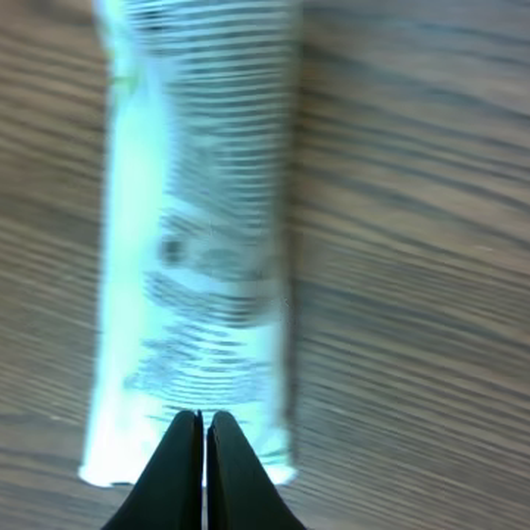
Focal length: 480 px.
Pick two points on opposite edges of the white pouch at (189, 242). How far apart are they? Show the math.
Real span ≈ 5.3 cm
Edge pixels: (103, 241), (281, 244)
Span in the image = √((281 − 103)² + (244 − 241)²) = 178 px
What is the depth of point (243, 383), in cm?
14.3
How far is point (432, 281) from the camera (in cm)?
14.6
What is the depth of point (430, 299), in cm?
14.8
